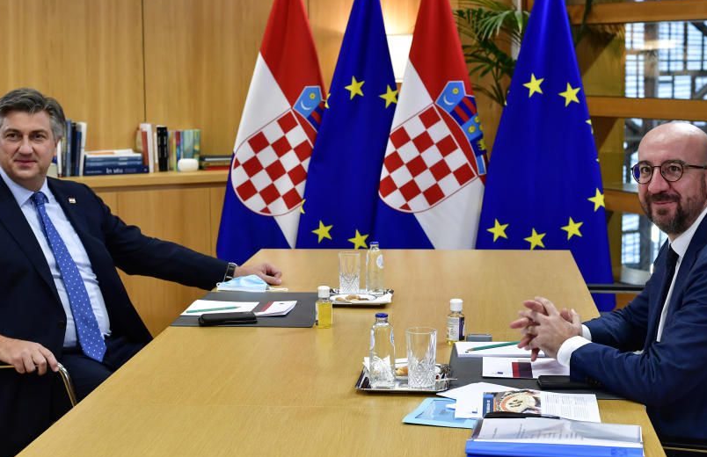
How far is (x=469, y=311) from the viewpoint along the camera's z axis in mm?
2521

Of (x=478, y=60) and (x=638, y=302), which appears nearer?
(x=638, y=302)

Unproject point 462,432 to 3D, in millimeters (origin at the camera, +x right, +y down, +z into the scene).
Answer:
(204, 382, 1617)

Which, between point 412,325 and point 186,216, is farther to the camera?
point 186,216

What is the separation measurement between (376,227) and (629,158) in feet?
5.07

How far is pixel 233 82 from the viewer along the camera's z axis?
5.32m

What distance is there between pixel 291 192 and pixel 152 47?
4.40ft

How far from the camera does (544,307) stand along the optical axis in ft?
6.90

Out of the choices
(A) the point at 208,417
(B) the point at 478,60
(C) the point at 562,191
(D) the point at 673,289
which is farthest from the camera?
(B) the point at 478,60

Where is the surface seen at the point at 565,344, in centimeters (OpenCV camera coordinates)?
(47, 26, 193)

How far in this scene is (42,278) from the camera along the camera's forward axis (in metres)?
2.59

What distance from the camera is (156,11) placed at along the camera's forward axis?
512 cm

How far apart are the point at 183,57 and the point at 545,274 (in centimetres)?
300

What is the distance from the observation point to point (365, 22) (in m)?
4.59

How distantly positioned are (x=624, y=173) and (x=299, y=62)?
1952 mm

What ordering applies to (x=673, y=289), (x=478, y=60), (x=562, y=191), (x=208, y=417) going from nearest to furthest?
(x=208, y=417) → (x=673, y=289) → (x=562, y=191) → (x=478, y=60)

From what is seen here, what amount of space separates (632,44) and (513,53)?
2.52ft

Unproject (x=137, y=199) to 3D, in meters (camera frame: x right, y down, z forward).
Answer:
(-1.20, -0.16, 4.80)

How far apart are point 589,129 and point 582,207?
393 millimetres

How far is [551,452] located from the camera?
1466 mm

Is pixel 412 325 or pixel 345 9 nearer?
pixel 412 325

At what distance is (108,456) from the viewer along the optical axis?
1515 mm

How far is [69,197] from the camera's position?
290 cm
